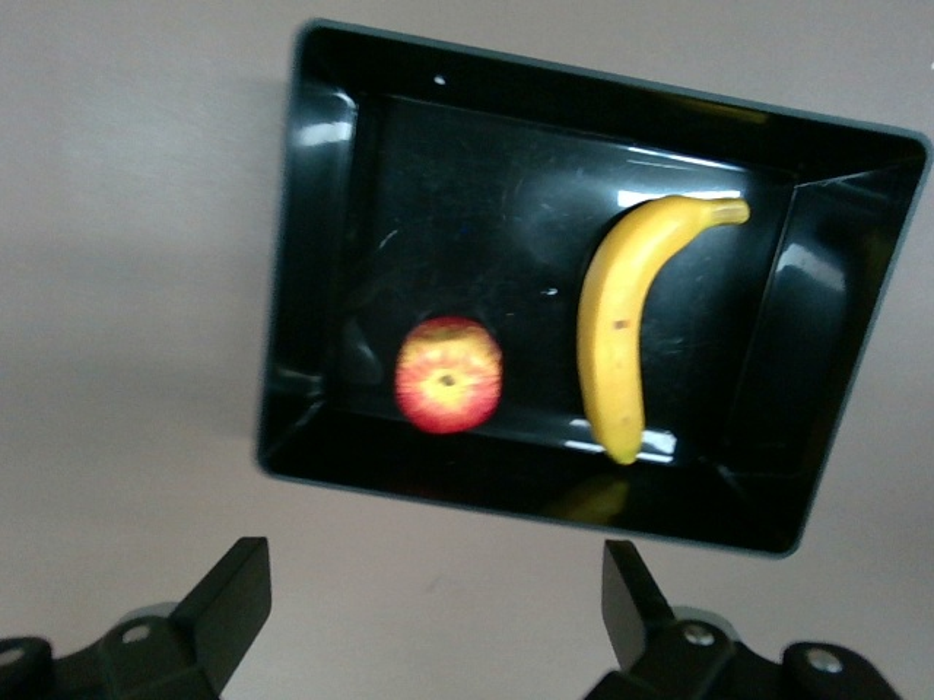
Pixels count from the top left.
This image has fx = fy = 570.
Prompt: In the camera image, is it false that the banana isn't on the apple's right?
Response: yes

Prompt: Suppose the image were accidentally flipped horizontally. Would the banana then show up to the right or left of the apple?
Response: left

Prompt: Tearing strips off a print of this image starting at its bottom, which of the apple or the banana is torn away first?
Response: the apple

